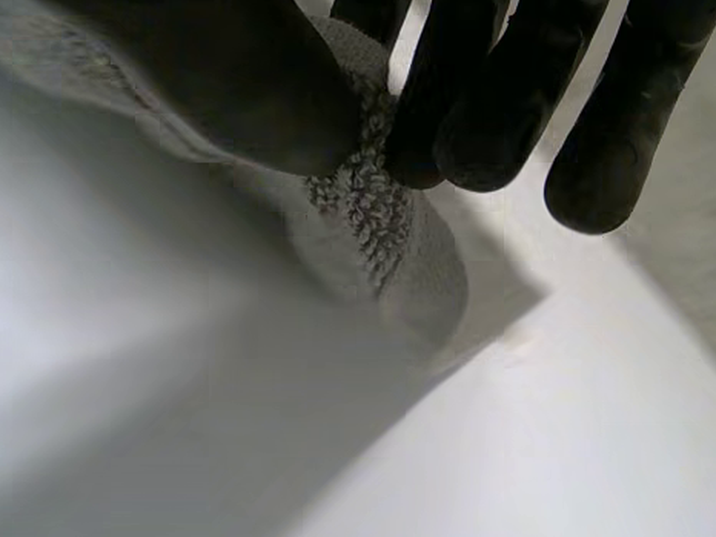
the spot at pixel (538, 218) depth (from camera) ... 56.9 centimeters
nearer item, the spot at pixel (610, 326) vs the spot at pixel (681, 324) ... The spot at pixel (610, 326)
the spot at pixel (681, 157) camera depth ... 59.5 centimeters
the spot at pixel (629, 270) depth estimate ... 62.1 centimeters
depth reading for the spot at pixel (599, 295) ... 56.1 centimeters
